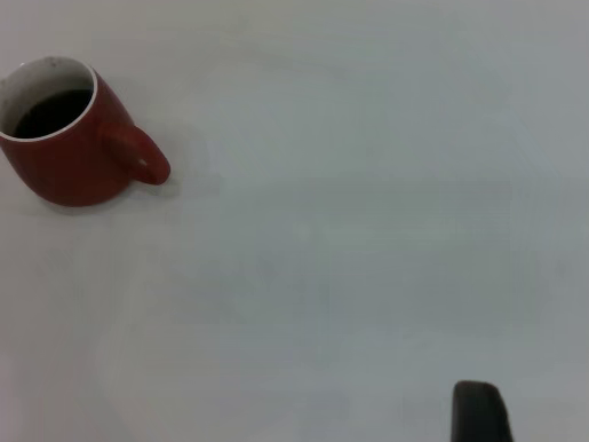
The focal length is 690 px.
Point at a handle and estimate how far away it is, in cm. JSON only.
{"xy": [133, 149], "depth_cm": 52.4}
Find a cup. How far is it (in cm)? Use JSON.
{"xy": [82, 163], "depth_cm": 52.4}
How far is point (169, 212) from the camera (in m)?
0.56
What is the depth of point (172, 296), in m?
0.53
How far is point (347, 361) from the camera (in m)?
0.50
